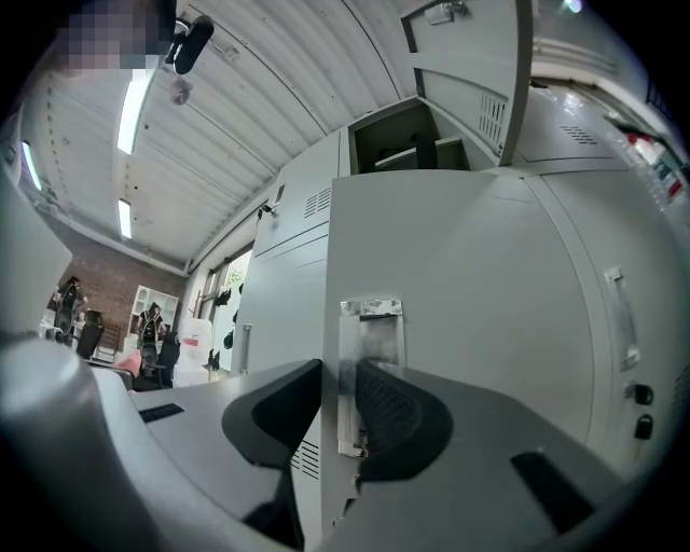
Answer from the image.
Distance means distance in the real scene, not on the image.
point-to-point distance point [419, 316]–point [221, 286] = 3.15 metres
far object point [419, 316] vs point [401, 183] = point [401, 183]
Euclidean distance point [205, 298] to point [401, 183] = 3.76 metres
Euclidean point [232, 234]–point [225, 301] = 0.99 metres
